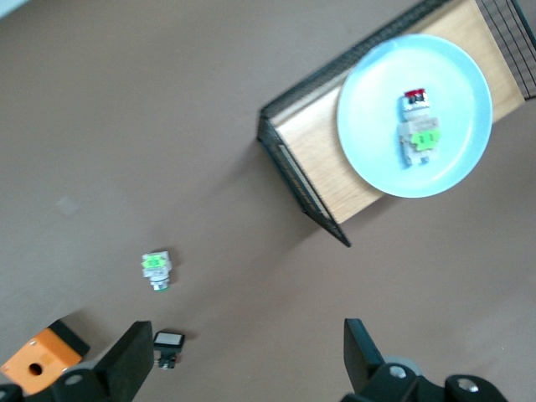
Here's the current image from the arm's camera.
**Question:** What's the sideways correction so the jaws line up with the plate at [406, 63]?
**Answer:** Right 16.9 cm

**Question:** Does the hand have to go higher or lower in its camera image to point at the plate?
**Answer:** Up

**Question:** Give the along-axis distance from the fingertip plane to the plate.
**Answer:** 23.3 cm

